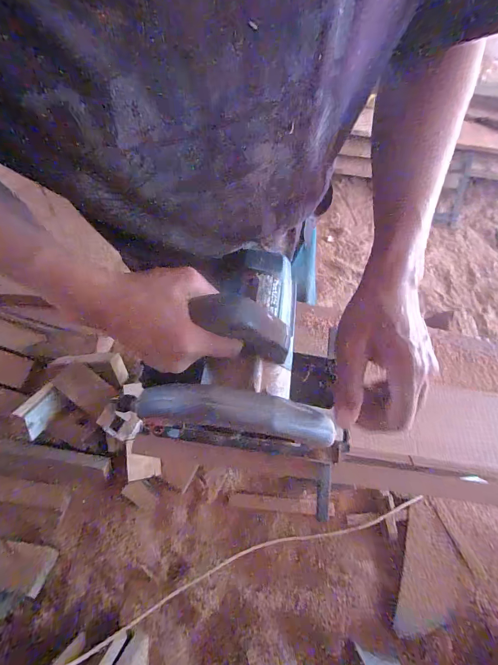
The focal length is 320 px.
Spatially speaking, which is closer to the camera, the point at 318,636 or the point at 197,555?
the point at 318,636

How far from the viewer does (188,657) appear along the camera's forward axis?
0.806 meters

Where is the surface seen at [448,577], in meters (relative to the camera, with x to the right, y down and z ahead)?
(0.530, 0.650, 0.853)

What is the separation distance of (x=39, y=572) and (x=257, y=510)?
2.007 feet

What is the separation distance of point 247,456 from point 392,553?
49.1cm

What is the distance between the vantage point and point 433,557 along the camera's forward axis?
0.887 m

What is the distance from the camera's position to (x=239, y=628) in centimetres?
83.9

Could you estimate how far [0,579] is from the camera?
31.66 inches

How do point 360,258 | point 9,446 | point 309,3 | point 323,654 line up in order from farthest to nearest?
point 360,258, point 9,446, point 323,654, point 309,3

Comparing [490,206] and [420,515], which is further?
[490,206]

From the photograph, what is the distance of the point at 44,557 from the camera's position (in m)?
0.887

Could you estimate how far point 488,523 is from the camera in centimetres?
91.9

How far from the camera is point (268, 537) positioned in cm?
96.0

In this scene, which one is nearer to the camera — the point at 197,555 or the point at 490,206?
the point at 197,555

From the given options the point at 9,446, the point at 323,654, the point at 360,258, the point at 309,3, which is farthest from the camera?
the point at 360,258

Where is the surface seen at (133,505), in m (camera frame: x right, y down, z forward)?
(-0.371, 0.552, 1.027)

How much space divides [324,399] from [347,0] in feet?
1.149

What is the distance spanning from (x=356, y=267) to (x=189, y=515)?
1.153 metres

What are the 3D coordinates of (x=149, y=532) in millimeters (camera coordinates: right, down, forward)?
(-306, 611, 984)

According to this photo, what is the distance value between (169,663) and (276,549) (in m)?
0.364

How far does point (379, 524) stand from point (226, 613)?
1.616 ft

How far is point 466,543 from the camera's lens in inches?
35.29

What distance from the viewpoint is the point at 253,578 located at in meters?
0.905
